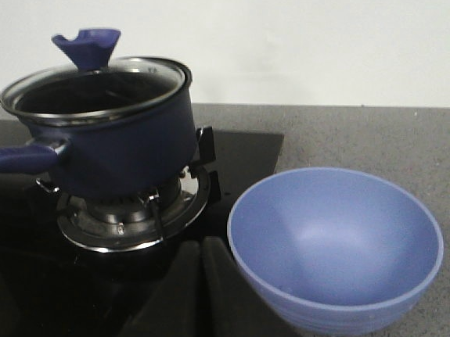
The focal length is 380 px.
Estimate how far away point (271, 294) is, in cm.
25.1
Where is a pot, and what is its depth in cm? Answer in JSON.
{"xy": [111, 125], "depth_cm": 31.3}
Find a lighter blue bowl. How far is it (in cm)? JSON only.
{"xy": [339, 248], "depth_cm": 34.9}
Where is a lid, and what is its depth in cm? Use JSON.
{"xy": [48, 105], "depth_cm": 33.8}
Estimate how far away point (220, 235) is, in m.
0.390
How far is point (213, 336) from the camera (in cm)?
7.9
